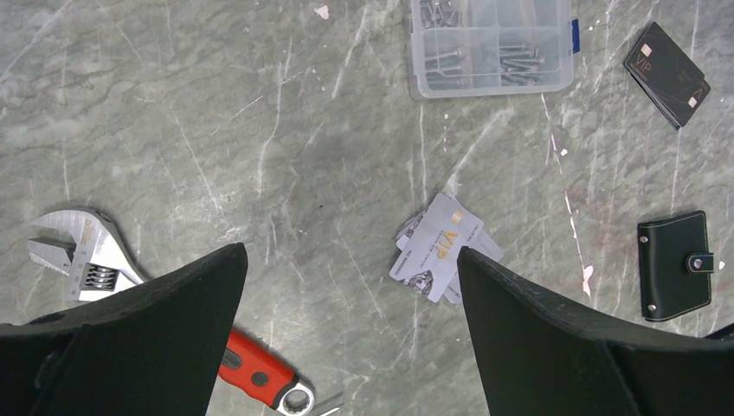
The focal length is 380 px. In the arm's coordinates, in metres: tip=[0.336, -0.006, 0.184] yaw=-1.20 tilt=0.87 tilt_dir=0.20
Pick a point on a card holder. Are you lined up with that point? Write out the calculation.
Card holder: pixel (676, 259)
Spot straight below the gripper: (318, 223)
Offset right in the image ≈ 0.371 m
Offset up in the image ≈ -0.037 m
Image right, in the arm's axes = (cos(yaw), sin(yaw)) = (cos(-1.20), sin(-1.20)) = (0.362, -0.932)
Image up, in the arm's axes = (-sin(yaw), cos(yaw)) = (0.932, 0.362)
Move = offset right × image right + offset up × image up = 0.371 × (0.362, -0.932) + (-0.037) × (0.932, 0.362) = (0.100, -0.359) m
Target = tip + move = (0.336, -0.006) + (0.100, -0.359) = (0.436, -0.365) m
Distance to move = √(0.100² + (-0.359)²) = 0.373 m
Lined up (within 0.02 m)? 0.373 ≥ 0.02, so no
